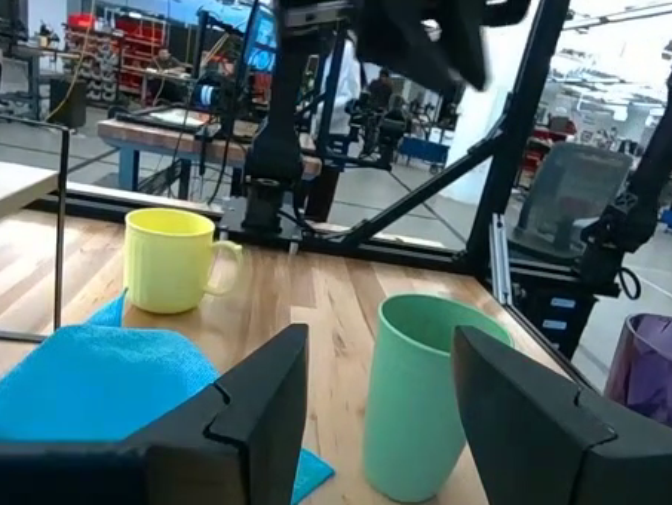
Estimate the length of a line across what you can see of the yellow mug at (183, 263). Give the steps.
True size ≈ 10.6 cm
Edge pixels: (183, 211), (183, 311)
Apparent size = 311 - 211 = 100 px
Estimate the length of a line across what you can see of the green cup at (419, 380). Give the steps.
True size ≈ 13.6 cm
Edge pixels: (372, 485), (455, 302)
Apparent size = √((455 - 372)² + (485 - 302)²) = 201 px
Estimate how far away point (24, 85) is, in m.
4.543
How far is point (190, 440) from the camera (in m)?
0.059
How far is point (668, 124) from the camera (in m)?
0.765
